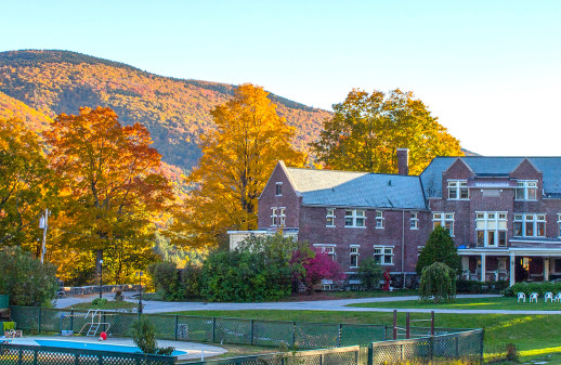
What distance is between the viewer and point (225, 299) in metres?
47.9

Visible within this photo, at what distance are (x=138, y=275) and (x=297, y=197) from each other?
69.8 ft

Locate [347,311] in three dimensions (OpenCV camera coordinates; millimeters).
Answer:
(3370, 6524, 39621)

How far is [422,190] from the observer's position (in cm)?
6053

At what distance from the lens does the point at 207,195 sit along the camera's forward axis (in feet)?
196

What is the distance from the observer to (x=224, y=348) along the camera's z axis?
1115 inches

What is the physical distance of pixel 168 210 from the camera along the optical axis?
59.6 m

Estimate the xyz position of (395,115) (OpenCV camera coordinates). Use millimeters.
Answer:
(10462, -6099, 70942)

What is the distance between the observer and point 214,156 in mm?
59811

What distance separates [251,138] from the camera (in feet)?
198

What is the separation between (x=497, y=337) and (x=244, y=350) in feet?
39.2

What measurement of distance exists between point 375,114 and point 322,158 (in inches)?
269

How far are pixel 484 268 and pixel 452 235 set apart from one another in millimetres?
3696

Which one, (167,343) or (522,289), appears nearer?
(167,343)

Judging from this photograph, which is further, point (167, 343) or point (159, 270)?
point (159, 270)

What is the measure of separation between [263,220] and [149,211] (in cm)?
975

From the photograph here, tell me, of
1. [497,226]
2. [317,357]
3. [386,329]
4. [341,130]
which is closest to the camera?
[317,357]

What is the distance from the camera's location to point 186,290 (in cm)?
4961

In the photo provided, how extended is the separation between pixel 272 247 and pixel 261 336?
20.3 metres

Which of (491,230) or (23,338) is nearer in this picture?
(23,338)

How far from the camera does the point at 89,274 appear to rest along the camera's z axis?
65.1 meters

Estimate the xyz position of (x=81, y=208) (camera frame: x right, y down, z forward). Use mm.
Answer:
(-14091, 1857, 57187)

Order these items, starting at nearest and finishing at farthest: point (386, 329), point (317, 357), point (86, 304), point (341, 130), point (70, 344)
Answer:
point (317, 357)
point (386, 329)
point (70, 344)
point (86, 304)
point (341, 130)
